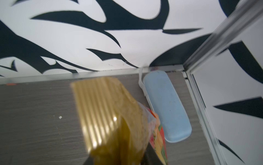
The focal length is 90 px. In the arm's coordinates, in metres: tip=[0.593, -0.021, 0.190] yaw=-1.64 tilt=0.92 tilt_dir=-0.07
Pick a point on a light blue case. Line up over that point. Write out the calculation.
Light blue case: pixel (165, 106)
Where the gripper would land: (124, 133)
Gap right in the picture ≈ 0.102 m
Gap up in the picture ≈ 0.055 m
Picture right, in the arm's axes = (cos(yaw), sin(yaw)) = (cos(-1.64), sin(-1.64)) = (-0.069, -0.998)
Picture up, in the arm's axes = (-sin(yaw), cos(yaw)) = (0.998, -0.069)
Move = gap right × picture right + gap up × picture up = 0.102 × (-0.069, -0.998) + 0.055 × (0.998, -0.069) = (0.048, -0.106) m
Goal = tip + move = (0.593, -0.021) + (0.048, -0.106) = (0.641, -0.127) m
Distance to move = √(0.048² + (-0.106)²) = 0.116 m
Lined up already (within 0.02 m)? 0.116 ≥ 0.02, so no
